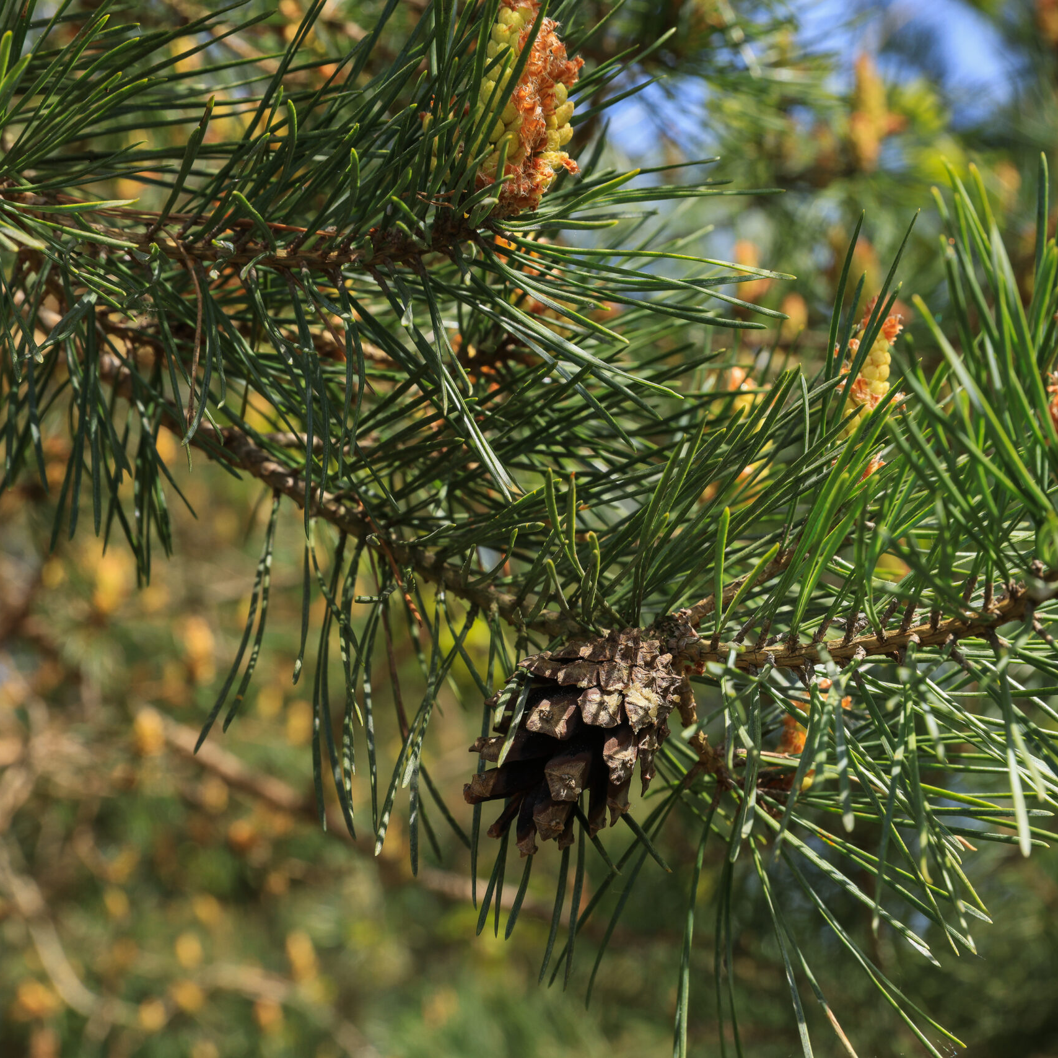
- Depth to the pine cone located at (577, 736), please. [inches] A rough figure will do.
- ~8in
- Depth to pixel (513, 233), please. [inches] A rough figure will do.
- ~9in
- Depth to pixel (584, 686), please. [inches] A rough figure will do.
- ~8in
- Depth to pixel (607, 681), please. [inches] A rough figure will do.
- ~8in
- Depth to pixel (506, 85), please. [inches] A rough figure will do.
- ~8in
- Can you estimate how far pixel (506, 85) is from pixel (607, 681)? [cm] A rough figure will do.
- ~9cm
